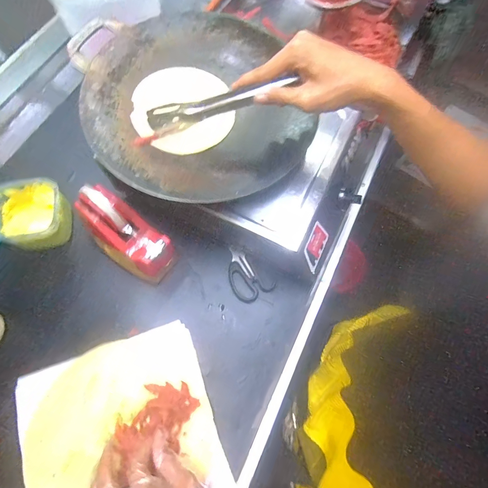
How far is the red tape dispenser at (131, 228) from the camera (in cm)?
49.6
